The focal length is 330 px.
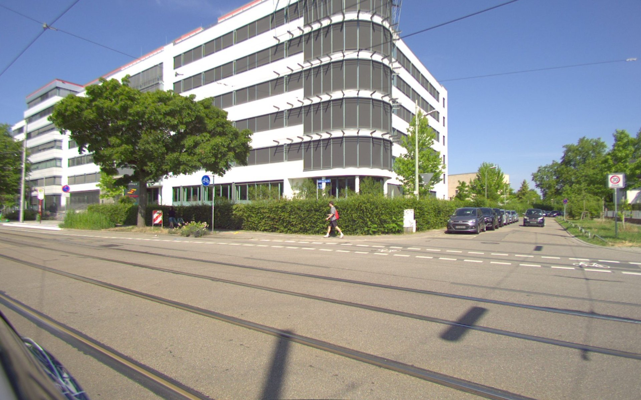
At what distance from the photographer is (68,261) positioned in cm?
959

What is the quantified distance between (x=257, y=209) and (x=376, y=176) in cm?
1115

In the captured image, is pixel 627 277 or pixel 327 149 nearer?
pixel 627 277

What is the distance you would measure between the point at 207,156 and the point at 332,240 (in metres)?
8.00

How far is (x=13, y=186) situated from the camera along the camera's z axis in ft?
134

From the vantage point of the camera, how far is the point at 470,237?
16.9m

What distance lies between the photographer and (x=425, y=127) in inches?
1018

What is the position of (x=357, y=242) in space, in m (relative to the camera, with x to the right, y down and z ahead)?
(1.89, 1.92, 15.01)

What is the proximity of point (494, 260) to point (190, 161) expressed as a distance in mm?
15389

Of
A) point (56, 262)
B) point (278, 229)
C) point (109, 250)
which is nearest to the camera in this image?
point (56, 262)

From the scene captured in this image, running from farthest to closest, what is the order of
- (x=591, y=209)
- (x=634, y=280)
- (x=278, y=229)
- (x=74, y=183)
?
(x=74, y=183) > (x=591, y=209) > (x=278, y=229) > (x=634, y=280)

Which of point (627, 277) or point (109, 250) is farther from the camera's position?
point (109, 250)

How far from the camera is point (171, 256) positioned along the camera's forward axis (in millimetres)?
10517

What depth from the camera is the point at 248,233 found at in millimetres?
19935

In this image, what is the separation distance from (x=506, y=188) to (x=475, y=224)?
216ft

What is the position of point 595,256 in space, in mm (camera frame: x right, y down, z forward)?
(8544, 1722, 10160)

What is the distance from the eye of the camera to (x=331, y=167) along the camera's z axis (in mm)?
27207

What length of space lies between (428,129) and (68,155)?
201ft

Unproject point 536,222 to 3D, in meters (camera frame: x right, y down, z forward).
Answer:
(18.97, 1.98, 28.58)

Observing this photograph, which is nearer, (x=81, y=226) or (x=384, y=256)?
(x=384, y=256)

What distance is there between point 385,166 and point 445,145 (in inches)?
1308

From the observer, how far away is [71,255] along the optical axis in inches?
433

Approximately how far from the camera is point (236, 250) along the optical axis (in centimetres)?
1208
